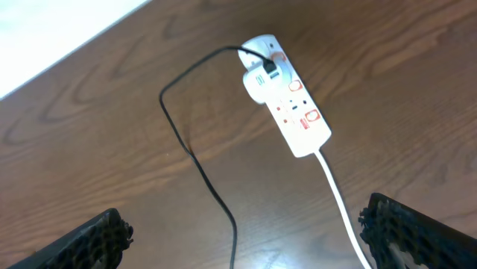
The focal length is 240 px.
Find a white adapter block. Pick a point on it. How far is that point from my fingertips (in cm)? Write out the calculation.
Where the fingertips would meet: pixel (235, 222), depth ≈ 9.5 cm
White adapter block: pixel (305, 130), depth ≈ 36.3 cm
Ahead = object depth - fingertip depth = 36.3 - 9.5 = 26.8 cm
Right of the fingertips ≈ 10.5 cm
Down from the fingertips ≈ -3.9 cm
Straight-line distance = √(ahead² + right² + down²) = √(26.8² + 10.5² + (-3.9)²) = 29.0 cm
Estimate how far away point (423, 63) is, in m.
0.36
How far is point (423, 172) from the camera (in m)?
0.34
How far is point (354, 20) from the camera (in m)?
0.39
